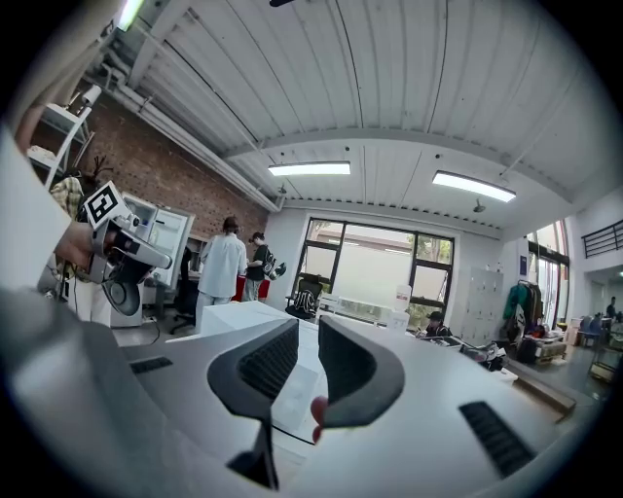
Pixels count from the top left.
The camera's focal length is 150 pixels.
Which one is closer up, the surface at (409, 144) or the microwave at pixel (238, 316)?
Between the surface at (409, 144) and the microwave at pixel (238, 316), the one more in the foreground is the microwave at pixel (238, 316).
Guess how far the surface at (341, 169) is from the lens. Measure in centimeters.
The depth of the surface at (341, 169) is 169 cm.
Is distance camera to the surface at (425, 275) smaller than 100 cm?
no
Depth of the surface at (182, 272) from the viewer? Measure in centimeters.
The camera is separated from the surface at (182, 272) by 137 cm.
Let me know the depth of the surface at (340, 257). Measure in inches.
The estimated depth of the surface at (340, 257) from the camera is 135 in.
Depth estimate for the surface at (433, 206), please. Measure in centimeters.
From the viewpoint of this photo, the surface at (433, 206) is 231 cm away.
